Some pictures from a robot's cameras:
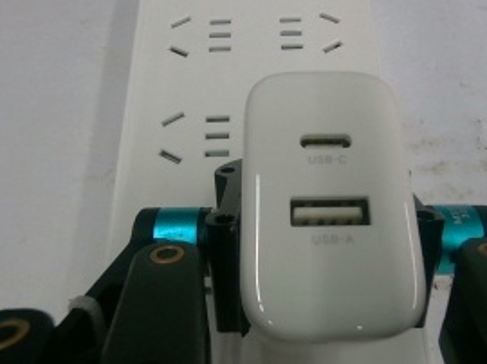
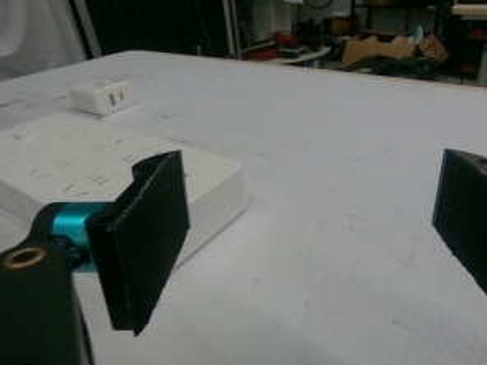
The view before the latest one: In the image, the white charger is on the right.
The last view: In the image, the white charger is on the left.
